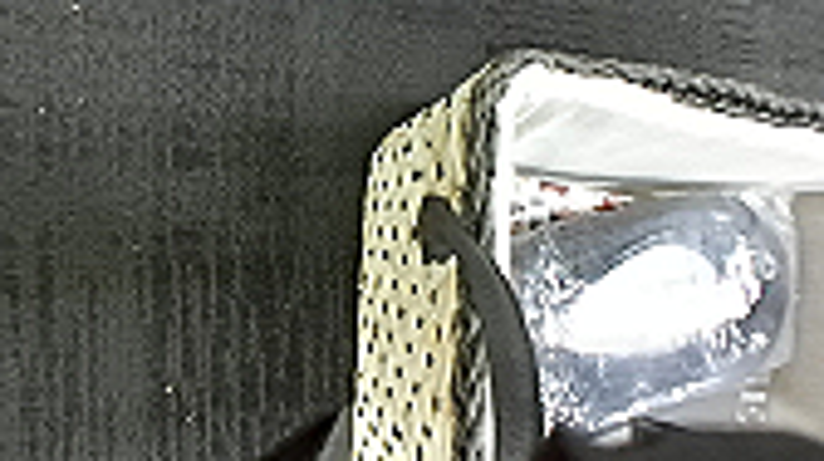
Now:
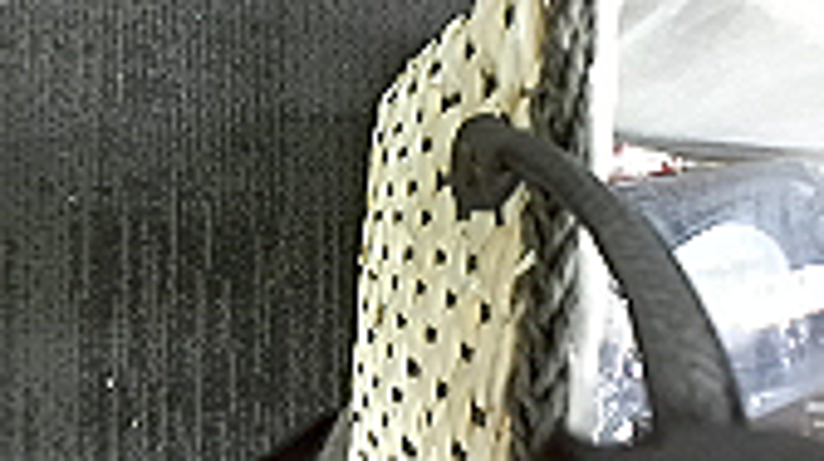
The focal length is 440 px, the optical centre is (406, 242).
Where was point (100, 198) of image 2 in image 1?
[156, 246]
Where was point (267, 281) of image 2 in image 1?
[284, 305]
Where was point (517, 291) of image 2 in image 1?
[455, 320]
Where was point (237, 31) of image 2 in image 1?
[257, 107]
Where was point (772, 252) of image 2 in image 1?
[702, 268]
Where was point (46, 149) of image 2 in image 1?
[115, 210]
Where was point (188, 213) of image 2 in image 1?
[223, 254]
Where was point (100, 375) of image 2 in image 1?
[161, 383]
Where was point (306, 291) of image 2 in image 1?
[317, 312]
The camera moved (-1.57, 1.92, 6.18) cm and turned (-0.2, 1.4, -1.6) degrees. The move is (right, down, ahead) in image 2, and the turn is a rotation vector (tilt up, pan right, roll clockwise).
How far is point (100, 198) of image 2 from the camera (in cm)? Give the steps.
Match in image 1: (156, 246)
Lens distortion: small
Corrected for the turn = (156, 246) rotated by (0.2, -1.4, 1.6) degrees = (142, 237)
Parallax in x = 142 − 100 = 42 px
Pixels from centre = 142 − 406 = -264 px
Depth = (focal length × move right − pixels from centre × move ahead) ÷ parallax = (440 × (-1.57) − (-264) × 6.18) ÷ 42 = (-690.8 − (-1631.52)) ÷ 42 = 940.72 ÷ 42 = 22.4 cm
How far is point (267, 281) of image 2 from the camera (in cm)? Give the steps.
Match in image 1: (284, 305)
Lens distortion: small
Corrected for the turn = (284, 305) rotated by (0.2, -1.4, 1.6) degrees = (271, 300)
Parallax in y = 300 − 281 = 19 px
Pixels from centre = 300 − 242 = 58 px
Depth = (focal length × move down − pixels from centre × move ahead) ÷ parallax = (440 × 1.92 − 58 × 6.18) ÷ 19 = (844.8 − 358.44) ÷ 19 = 486.36 ÷ 19 = 25.6 cm
